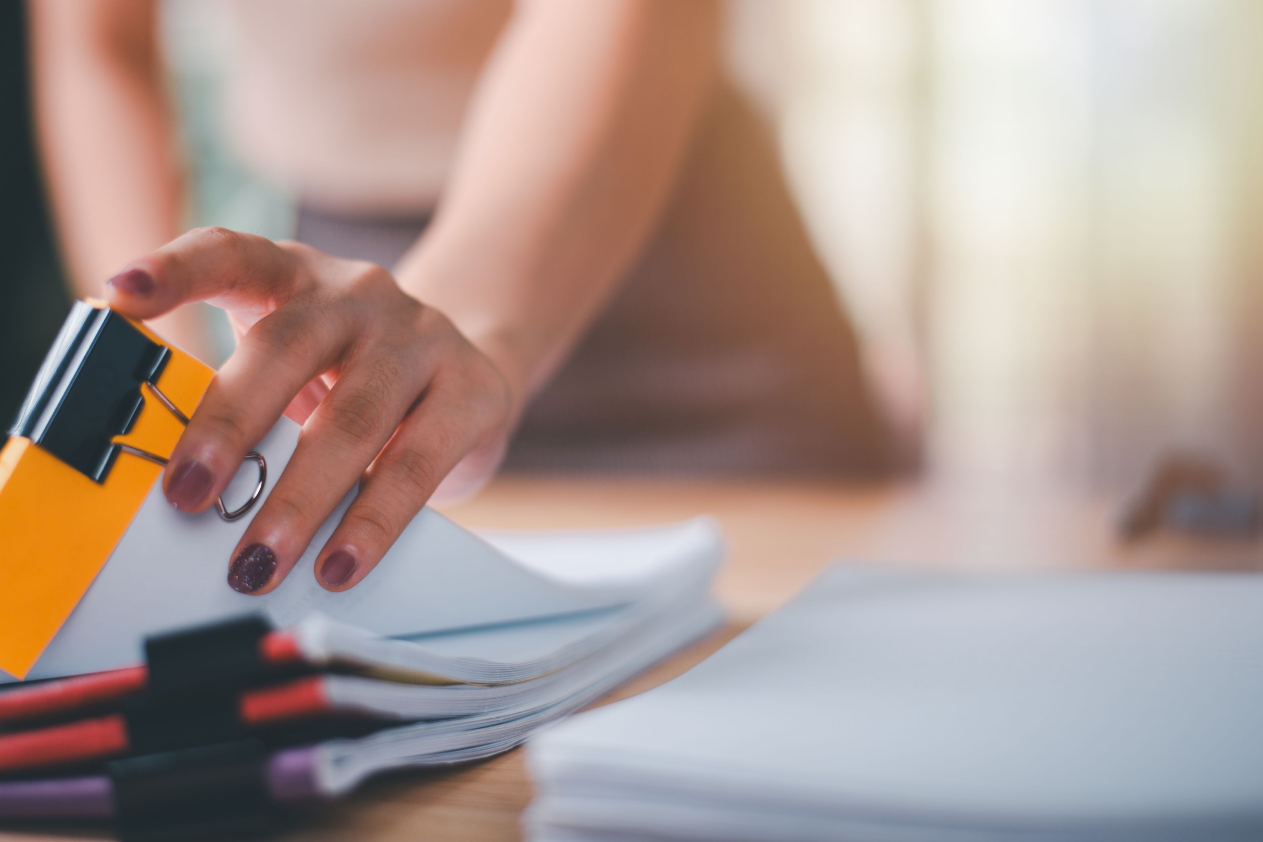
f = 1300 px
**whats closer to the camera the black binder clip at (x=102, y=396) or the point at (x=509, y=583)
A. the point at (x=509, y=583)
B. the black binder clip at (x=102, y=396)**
B. the black binder clip at (x=102, y=396)

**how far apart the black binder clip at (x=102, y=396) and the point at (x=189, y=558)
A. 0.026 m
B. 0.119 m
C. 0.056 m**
C. 0.056 m

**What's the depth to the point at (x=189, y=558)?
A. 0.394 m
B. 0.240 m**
A. 0.394 m

